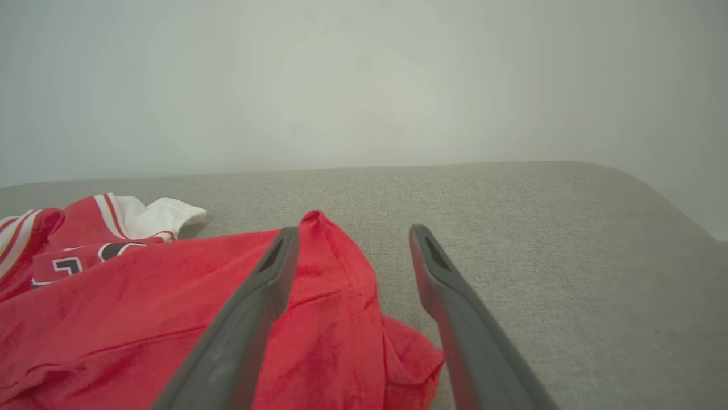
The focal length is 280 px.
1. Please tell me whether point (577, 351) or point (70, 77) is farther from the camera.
Point (70, 77) is further away.
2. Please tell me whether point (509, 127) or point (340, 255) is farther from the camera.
Point (509, 127) is further away.
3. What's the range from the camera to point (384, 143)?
Somewhere near 0.495m.
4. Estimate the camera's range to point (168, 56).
Roughly 0.440m.
